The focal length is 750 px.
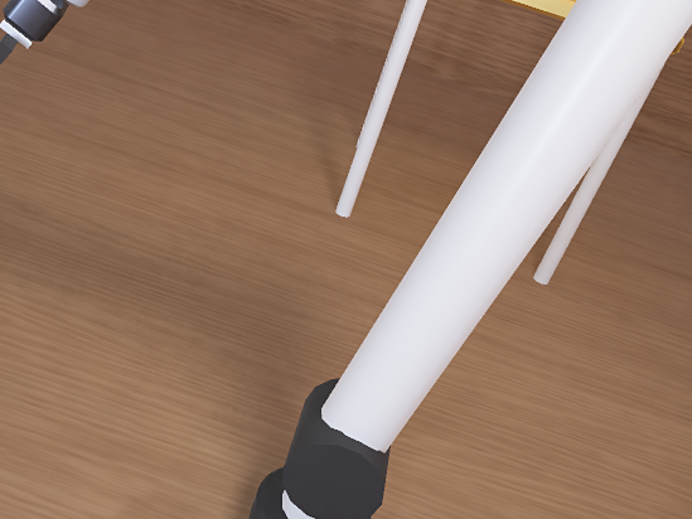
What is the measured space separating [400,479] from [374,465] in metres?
0.229

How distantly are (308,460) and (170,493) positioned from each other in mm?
171

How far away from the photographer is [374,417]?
60.9 centimetres

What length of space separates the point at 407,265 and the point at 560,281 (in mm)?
323

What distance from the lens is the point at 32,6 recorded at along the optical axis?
1.679ft

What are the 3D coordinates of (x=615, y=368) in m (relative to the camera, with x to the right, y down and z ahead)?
(0.417, 0.169, 1.202)

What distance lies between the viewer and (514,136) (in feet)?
1.661

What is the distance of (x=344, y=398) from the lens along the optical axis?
621mm

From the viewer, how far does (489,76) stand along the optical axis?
254.7 centimetres

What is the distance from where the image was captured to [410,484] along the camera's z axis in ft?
2.715

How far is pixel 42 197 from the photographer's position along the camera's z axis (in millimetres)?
1097

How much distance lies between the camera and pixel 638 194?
6.801 feet

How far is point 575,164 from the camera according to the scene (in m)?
0.502

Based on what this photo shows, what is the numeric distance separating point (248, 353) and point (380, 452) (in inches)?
13.37

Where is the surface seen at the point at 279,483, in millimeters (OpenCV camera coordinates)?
(-64, 215, 718)

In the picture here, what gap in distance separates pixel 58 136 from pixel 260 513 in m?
0.868

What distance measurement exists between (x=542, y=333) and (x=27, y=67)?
114.6cm

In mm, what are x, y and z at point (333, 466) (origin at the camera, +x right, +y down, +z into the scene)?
(-11, 171, 620)
